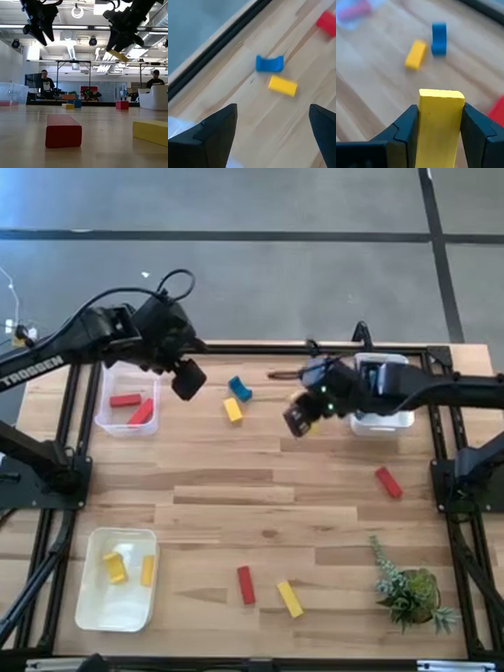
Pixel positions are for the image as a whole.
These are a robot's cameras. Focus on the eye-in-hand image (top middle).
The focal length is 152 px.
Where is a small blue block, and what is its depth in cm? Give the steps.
Location: (269, 63)
Edges: (255, 63), (283, 63)
Size in pixels = 283 - 255 = 28 px
Actual size ≈ 6.3 cm
Distance = focal length × actual size / size in pixels = 152 × 6.3 / 28 = 34.2 cm
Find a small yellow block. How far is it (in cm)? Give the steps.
Location: (282, 86)
Edges: (269, 81), (296, 90)
Size in pixels = √((296 - 269)² + (90 - 81)²) = 28 px
Actual size ≈ 6.4 cm
Distance = focal length × actual size / size in pixels = 152 × 6.4 / 28 = 34.7 cm
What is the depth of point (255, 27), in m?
0.384
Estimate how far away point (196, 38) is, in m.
1.325
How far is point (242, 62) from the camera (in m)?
0.364
